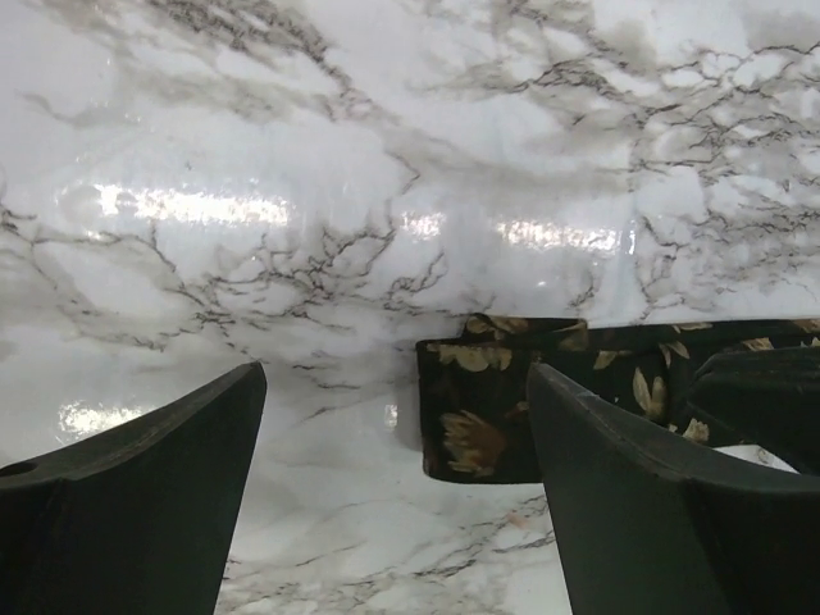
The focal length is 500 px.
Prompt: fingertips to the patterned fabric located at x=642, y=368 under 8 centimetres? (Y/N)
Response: N

